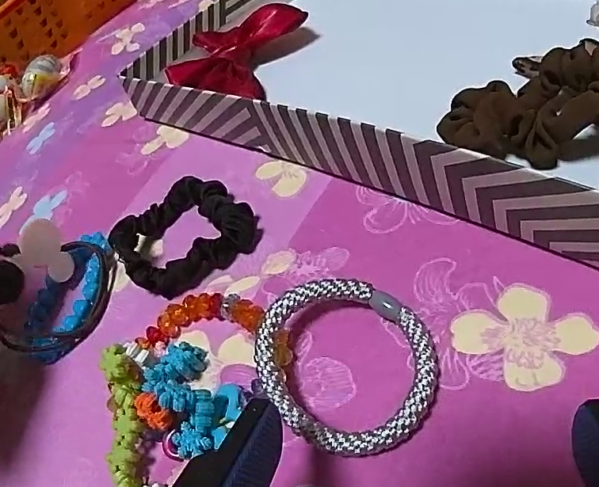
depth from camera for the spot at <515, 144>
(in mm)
Roughly 177 mm
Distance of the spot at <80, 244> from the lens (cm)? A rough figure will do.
Roughly 24 cm
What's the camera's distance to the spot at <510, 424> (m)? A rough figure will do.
Roughly 0.12 m
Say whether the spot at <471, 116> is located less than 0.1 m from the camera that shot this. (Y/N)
N
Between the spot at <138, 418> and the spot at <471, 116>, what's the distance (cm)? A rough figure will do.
Roughly 17 cm
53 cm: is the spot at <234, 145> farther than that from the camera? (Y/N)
N
